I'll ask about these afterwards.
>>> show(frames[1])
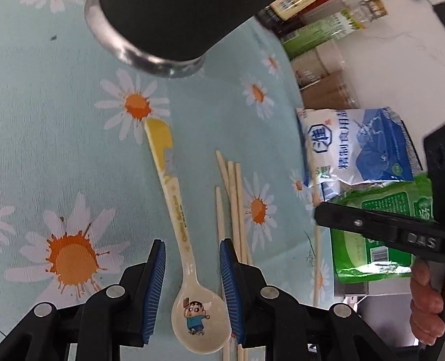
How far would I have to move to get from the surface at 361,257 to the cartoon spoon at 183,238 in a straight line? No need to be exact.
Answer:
Best guess: 29 centimetres.
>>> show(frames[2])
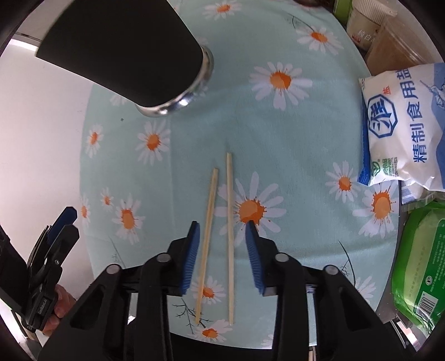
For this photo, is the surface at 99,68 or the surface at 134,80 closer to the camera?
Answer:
The surface at 99,68 sits closer.
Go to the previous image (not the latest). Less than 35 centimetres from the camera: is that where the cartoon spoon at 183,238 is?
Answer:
yes
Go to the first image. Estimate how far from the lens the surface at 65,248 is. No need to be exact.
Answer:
It's roughly 10 centimetres from the lens.
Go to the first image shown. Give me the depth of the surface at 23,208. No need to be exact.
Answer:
It's about 9 centimetres away.
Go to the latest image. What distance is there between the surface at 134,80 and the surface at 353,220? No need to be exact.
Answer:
Just about 24 centimetres.
